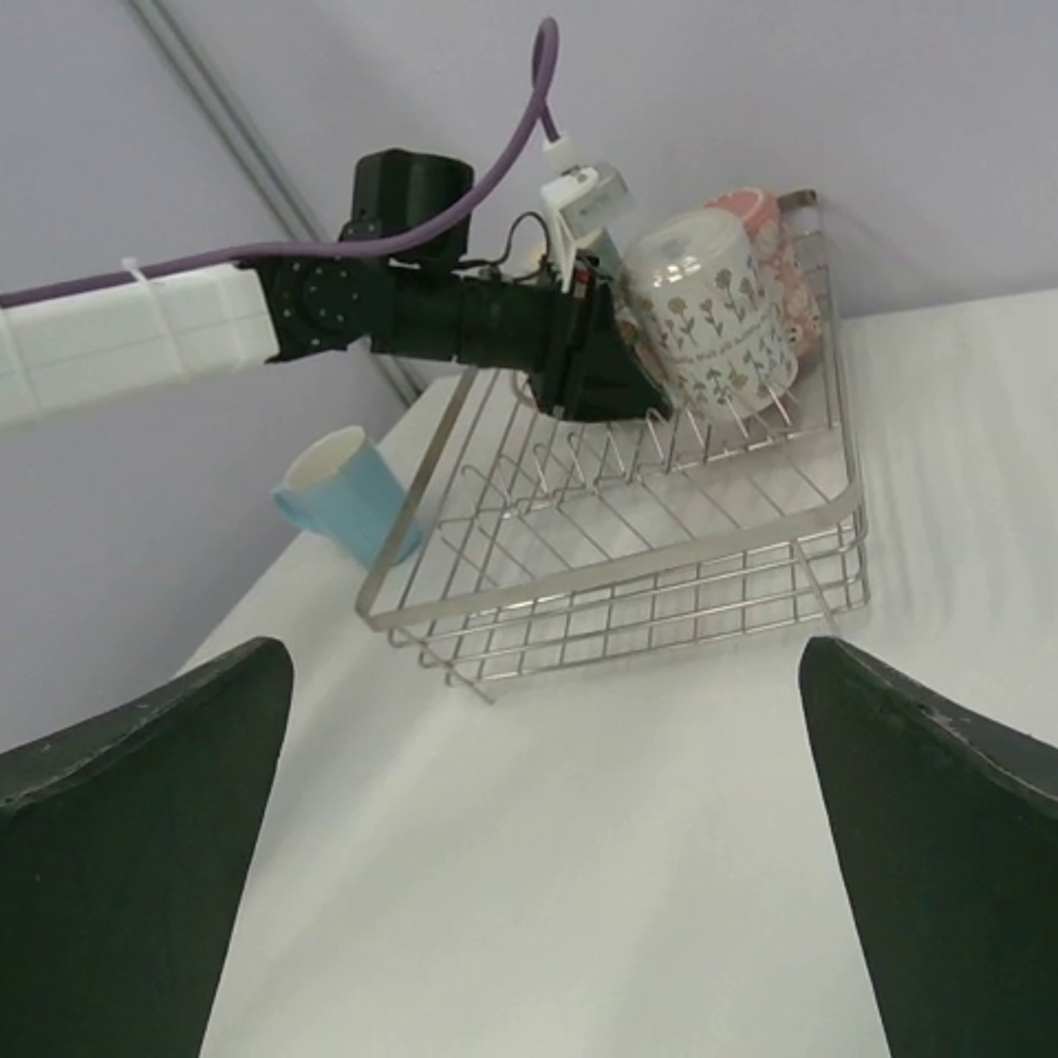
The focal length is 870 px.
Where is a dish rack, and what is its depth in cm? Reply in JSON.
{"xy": [629, 607], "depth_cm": 58.7}
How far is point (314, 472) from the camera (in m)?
0.770
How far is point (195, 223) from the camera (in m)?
0.889
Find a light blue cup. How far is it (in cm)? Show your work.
Position in the image: (340, 490)
Edge pixels: (317, 533), (376, 448)
Apparent size = sqrt((376 - 317)^2 + (533 - 448)^2) = 103 px
Real size: about 9.2 cm
Distance from the camera = focal length * real size / apparent size = 870 * 9.2 / 103 = 77.7 cm
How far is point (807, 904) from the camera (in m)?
0.384
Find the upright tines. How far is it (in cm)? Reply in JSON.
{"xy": [585, 474], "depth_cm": 72.7}
